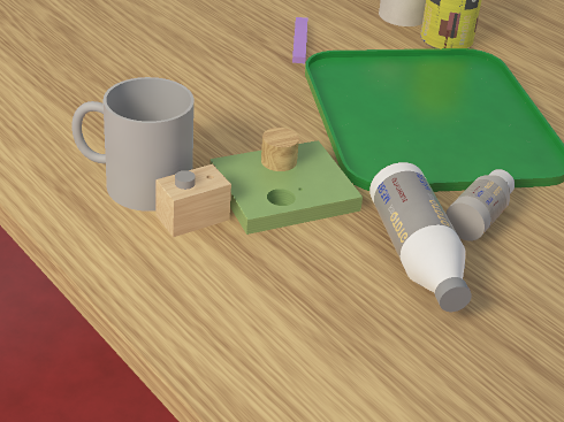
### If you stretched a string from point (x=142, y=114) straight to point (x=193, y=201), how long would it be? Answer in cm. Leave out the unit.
13.1

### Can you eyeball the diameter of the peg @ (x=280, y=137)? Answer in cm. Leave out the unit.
3.9

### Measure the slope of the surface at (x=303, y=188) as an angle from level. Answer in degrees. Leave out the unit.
1

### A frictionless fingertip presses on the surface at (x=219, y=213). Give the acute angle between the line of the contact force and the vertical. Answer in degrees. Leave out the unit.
90

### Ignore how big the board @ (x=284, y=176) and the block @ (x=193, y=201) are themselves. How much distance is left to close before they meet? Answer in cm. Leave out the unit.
0.8

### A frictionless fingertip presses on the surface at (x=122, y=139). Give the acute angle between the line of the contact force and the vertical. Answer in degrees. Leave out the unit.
90

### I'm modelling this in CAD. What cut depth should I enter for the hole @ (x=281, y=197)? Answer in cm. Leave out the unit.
1.8

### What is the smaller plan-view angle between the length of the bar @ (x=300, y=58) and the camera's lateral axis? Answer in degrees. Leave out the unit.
87

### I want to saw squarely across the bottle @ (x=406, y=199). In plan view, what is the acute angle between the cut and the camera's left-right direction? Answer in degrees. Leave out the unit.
15

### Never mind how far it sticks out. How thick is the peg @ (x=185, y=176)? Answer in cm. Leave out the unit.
1.9

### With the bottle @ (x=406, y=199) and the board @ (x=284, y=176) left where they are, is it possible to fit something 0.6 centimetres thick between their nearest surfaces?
yes

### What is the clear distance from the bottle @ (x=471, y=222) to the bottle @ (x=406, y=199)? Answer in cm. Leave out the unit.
1.1

